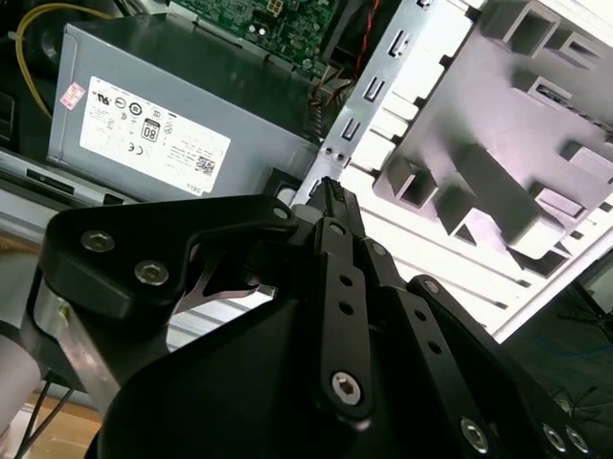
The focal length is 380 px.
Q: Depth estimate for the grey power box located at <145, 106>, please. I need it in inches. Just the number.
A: 8.0
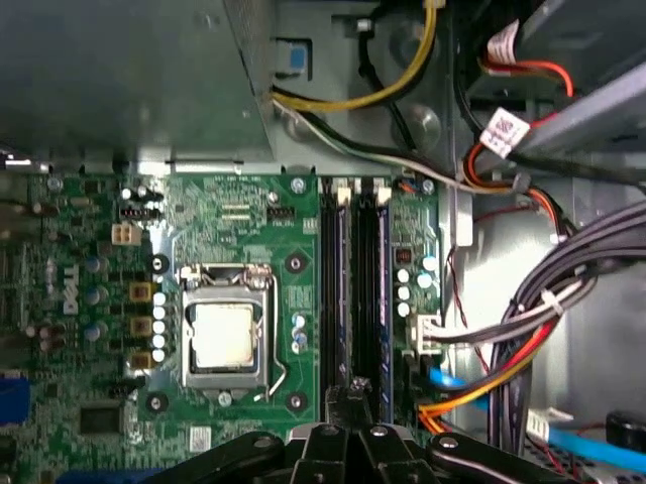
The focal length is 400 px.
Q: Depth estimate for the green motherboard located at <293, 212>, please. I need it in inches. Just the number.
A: 8.6
